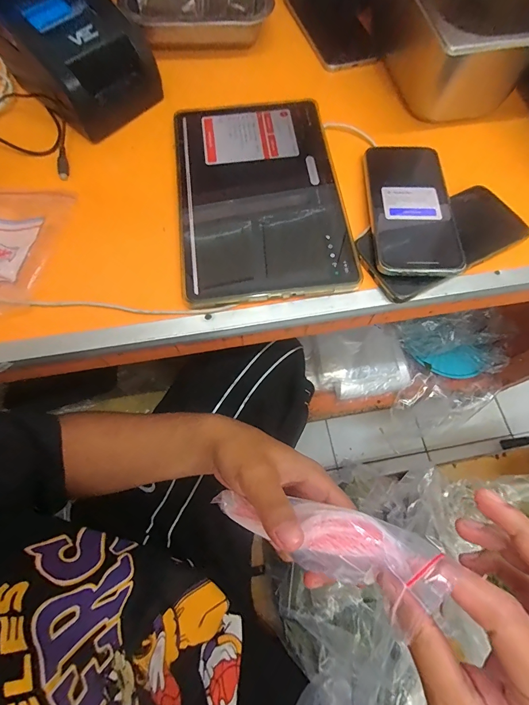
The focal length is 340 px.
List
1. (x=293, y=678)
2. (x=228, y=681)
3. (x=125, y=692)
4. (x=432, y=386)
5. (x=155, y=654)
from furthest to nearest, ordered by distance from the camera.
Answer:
(x=432, y=386) > (x=293, y=678) > (x=228, y=681) > (x=155, y=654) > (x=125, y=692)

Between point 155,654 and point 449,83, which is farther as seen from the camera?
point 449,83

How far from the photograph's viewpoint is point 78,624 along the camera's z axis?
242 millimetres

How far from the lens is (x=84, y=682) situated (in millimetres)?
222

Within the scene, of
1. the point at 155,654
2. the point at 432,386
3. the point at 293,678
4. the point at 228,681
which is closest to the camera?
the point at 155,654

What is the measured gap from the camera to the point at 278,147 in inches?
14.75

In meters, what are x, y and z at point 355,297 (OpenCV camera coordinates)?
(0.087, -0.053, 0.325)

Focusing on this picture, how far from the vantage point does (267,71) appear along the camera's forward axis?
0.441 meters

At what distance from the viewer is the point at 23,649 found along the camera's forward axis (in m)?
0.192

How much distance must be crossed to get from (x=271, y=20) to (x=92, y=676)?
27.37 inches

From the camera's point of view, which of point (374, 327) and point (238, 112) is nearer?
point (238, 112)

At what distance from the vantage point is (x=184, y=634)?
0.344 meters

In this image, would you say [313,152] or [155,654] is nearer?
[155,654]

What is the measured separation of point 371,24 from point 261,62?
16.0 centimetres

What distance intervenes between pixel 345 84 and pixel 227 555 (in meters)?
0.647

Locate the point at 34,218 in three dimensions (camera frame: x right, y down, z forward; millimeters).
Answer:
(-226, -132, 333)

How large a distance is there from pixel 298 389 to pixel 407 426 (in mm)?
669

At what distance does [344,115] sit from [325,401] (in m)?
0.614

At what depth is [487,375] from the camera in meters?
0.860

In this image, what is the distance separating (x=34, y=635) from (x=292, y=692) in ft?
1.147

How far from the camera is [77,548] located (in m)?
0.272

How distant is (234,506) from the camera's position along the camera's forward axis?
0.236 meters

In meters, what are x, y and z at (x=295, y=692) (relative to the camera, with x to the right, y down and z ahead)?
(0.037, 0.405, 0.404)
